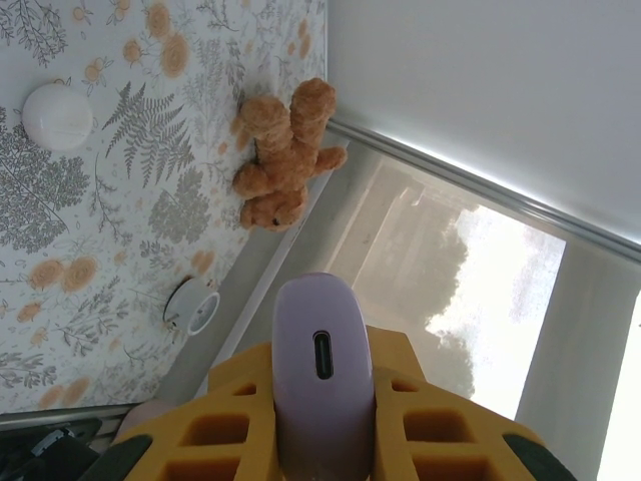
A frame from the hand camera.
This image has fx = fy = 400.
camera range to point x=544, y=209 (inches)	34.4
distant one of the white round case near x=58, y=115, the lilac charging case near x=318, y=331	white round case
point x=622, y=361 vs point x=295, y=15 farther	point x=622, y=361
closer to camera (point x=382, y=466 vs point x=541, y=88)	point x=382, y=466
